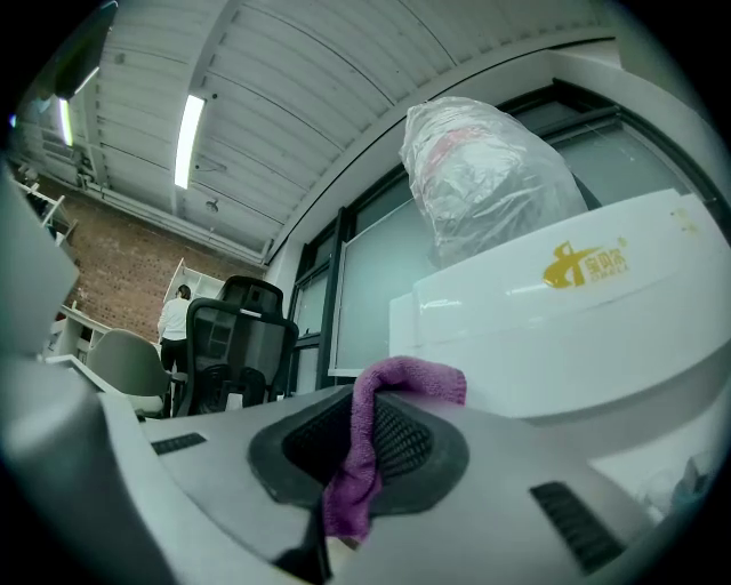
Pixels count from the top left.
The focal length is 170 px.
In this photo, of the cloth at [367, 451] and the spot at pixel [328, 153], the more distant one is the spot at pixel [328, 153].
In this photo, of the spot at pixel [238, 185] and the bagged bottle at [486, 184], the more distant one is the spot at pixel [238, 185].
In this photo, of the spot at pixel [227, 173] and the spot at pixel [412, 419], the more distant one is the spot at pixel [227, 173].
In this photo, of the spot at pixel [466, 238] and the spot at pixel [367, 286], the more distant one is the spot at pixel [367, 286].
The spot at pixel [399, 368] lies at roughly 96 mm from the camera.
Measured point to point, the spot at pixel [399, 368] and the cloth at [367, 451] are 57 mm apart.
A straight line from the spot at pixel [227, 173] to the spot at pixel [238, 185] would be 216 mm long.
